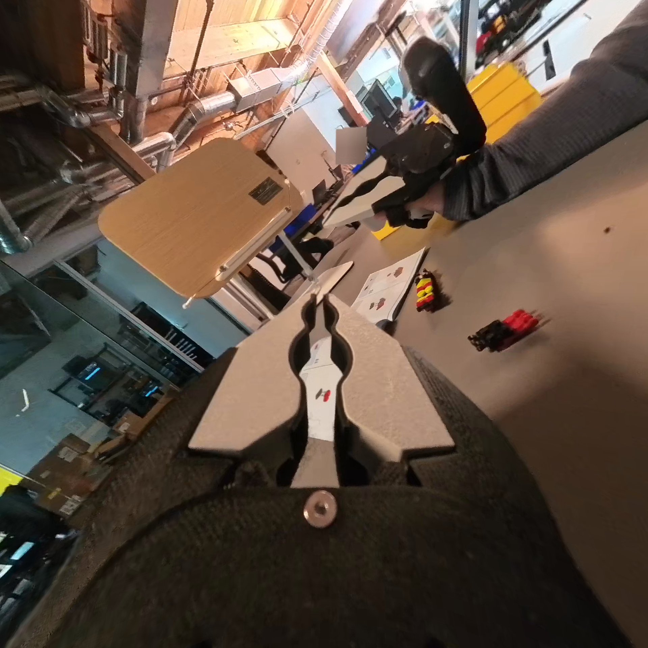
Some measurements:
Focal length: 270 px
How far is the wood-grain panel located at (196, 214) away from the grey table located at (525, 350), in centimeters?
That's roughly 55.5 centimeters.
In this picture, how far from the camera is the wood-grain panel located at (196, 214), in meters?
That's 0.516 meters.
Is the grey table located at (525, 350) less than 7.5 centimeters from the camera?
no
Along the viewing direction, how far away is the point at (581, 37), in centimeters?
The point at (581, 37) sits about 71.1 centimeters away.
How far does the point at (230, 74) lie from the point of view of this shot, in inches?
Roughly 179.9 inches from the viewpoint.
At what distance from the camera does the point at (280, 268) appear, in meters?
3.686 meters from the camera.
